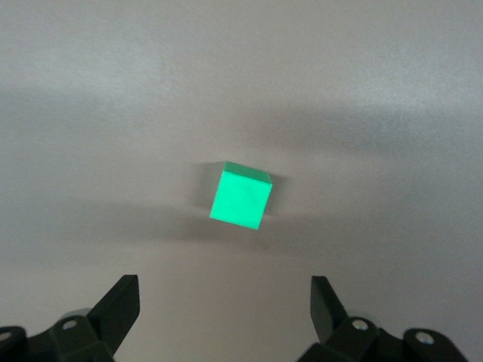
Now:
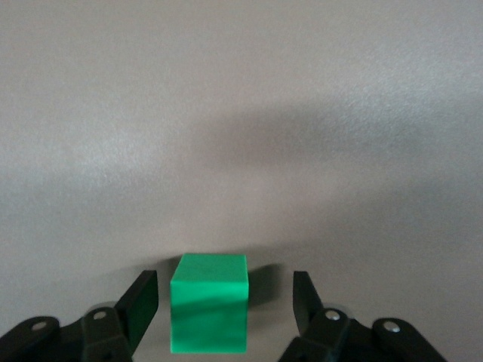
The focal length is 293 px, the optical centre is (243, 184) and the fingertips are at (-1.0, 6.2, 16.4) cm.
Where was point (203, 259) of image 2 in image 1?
[240, 166]
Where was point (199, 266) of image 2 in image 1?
[239, 170]
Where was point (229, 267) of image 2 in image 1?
[258, 174]
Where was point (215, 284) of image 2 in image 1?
[249, 179]
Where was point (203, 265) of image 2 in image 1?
[240, 169]
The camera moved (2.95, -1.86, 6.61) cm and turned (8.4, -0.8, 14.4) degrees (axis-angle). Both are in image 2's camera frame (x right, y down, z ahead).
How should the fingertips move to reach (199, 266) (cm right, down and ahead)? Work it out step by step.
In image 1: (239, 170)
Lens distortion: small
Without the rotation = (239, 170) rotated by (-8.4, 0.8, -14.4) degrees = (245, 214)
Shift in y = 214 − 266 = -52 px
Pixels from centre = 214 − 184 = 30 px
Depth = (focal length × move down − pixels from centre × move ahead) ÷ shift = (293 × (-1.86) − 30 × 6.61) ÷ (-52) = (-544.98 − 198.3) ÷ (-52) = -743.28 ÷ (-52) = 14.3 cm
Right of the camera = (x − centre x) × depth ÷ focal length = (199 − 243) × 14.3 ÷ 293 = -2.1 cm
Down from the camera = (y − centre y) × depth ÷ focal length = (266 − 184) × 14.3 ÷ 293 = 4.0 cm
From the fingertips = (right, down, depth) − fingertips = (-2.1, 4.0, 14.3) − (-1.0, 6.2, 16.4) = (-1.1, -2.2, -2.1) cm
Between the fingers? no
